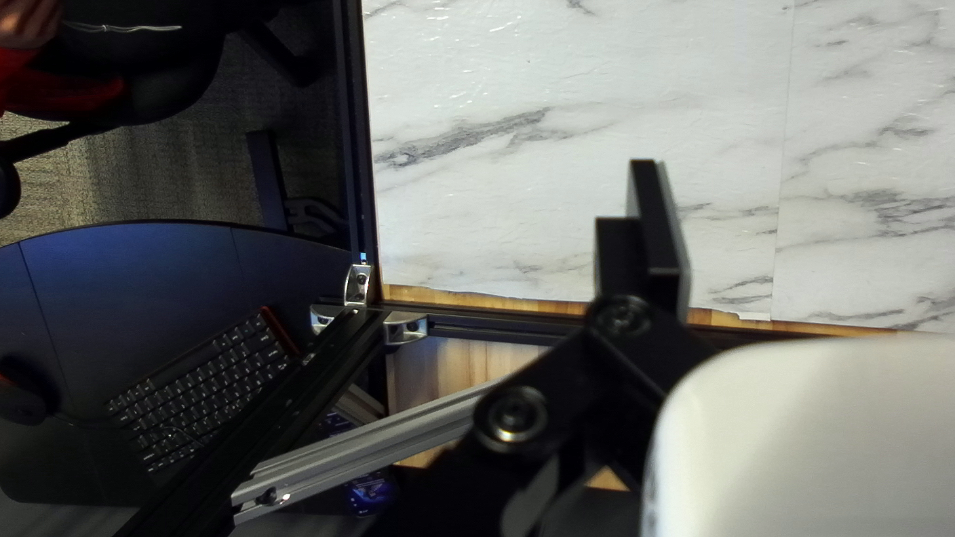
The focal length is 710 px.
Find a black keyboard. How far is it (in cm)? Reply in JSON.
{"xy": [171, 411], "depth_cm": 88.3}
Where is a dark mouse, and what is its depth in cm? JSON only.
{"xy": [9, 393], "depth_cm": 92.1}
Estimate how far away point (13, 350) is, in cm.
93.0
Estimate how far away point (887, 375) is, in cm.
7.6
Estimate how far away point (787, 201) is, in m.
0.51
